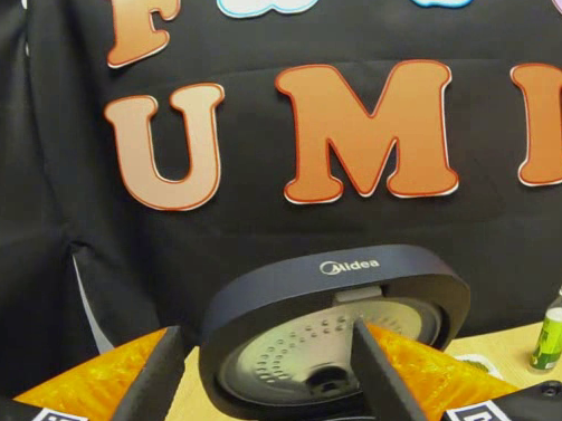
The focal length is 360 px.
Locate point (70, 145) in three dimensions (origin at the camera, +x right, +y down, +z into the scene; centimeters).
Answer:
(-58.2, -19.4, 85.1)

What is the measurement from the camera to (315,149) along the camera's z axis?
728mm

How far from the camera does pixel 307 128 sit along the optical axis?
723 millimetres

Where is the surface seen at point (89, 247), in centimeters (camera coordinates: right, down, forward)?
(-55.0, 13.3, 92.5)

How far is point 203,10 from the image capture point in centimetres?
73.3

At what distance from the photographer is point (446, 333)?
0.279 meters

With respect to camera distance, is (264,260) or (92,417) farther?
(264,260)

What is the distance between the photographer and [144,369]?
0.112m

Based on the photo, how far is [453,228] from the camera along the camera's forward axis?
718 millimetres

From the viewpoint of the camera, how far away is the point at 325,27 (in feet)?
2.256

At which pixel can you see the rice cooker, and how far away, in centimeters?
(323, 399), 30.4 centimeters

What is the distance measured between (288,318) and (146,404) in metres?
0.129

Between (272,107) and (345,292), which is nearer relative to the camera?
(345,292)

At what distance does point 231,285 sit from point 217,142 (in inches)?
23.52

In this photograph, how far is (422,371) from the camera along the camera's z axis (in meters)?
0.110

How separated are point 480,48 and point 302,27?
418 millimetres

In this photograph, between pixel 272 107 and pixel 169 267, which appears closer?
pixel 272 107

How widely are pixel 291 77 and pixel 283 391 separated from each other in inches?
25.93
